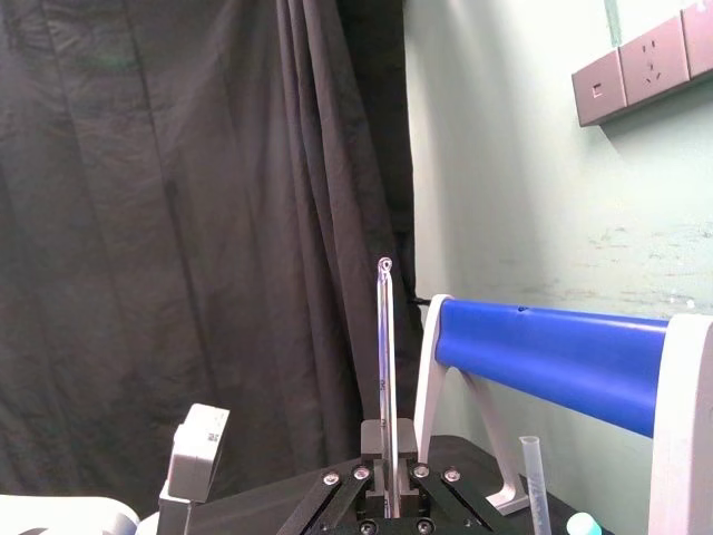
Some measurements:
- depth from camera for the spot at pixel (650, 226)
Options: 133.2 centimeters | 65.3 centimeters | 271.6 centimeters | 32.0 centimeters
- 65.3 centimeters
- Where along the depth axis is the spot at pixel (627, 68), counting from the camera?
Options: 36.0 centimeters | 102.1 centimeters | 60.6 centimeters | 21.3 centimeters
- 60.6 centimeters
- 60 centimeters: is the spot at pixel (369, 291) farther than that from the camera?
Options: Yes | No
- Yes
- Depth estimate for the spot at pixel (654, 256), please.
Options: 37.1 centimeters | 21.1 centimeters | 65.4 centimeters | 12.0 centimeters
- 65.4 centimeters
